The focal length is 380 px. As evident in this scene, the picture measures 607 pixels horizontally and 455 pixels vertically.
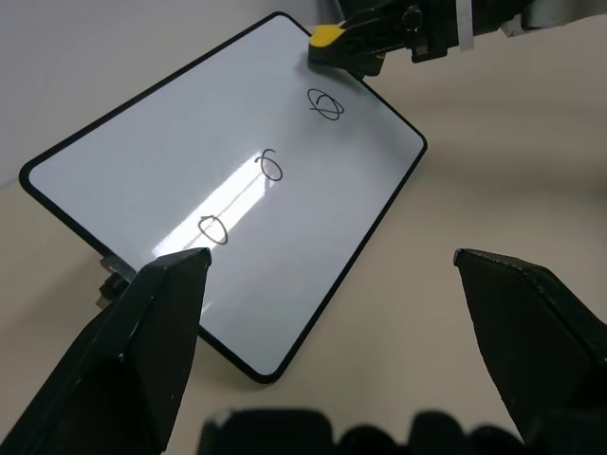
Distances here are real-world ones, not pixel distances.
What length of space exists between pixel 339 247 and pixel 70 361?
0.885ft

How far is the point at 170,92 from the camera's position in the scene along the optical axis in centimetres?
29.1

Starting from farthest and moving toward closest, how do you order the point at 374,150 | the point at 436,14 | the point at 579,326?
the point at 374,150 > the point at 436,14 > the point at 579,326

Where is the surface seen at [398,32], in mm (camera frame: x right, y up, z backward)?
(72, 150, -282)

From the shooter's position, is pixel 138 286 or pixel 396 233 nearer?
pixel 138 286

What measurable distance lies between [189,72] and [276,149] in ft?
0.311

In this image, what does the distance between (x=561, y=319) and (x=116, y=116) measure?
28.9cm

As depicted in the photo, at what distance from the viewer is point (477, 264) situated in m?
0.093

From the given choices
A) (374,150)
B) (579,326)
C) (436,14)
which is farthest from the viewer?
(374,150)

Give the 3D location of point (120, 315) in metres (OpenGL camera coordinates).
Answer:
(-0.031, -0.015, -0.064)

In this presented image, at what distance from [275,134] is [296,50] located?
9.8 cm

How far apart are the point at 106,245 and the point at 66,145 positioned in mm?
74

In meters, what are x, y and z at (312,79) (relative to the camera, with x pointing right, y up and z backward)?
(0.008, 0.142, -0.352)

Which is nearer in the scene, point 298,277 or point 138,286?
point 138,286

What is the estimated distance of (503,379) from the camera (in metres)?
0.081

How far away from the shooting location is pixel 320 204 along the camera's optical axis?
31.9cm

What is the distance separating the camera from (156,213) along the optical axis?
0.256 metres

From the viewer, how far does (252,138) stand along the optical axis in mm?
306

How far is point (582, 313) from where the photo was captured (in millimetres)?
65

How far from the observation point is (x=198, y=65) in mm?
310

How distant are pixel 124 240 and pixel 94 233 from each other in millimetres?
18

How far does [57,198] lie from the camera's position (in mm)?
231

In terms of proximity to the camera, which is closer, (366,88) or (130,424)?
(130,424)
